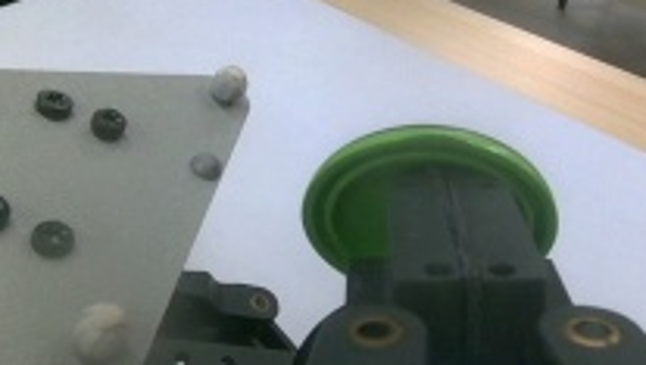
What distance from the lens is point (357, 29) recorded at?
0.414 metres

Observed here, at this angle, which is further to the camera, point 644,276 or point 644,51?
point 644,51

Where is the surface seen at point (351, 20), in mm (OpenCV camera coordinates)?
(18, -101, 424)

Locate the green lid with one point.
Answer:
(344, 201)

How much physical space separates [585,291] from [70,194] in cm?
22.2

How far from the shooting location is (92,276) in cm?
7.4

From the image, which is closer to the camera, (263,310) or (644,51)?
(263,310)

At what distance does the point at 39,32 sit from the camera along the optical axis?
0.415 meters

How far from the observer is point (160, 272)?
7.8 cm

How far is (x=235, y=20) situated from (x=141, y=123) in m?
0.343

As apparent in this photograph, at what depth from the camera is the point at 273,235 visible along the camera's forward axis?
283mm

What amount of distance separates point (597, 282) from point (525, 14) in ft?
4.686

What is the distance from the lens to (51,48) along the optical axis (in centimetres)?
40.0

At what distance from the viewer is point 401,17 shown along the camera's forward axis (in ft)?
1.543

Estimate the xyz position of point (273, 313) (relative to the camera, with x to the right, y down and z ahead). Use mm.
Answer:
(-11, 31, 160)

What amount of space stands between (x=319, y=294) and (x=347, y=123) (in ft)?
0.363

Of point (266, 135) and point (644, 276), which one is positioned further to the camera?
point (266, 135)

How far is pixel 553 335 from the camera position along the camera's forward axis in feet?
0.217
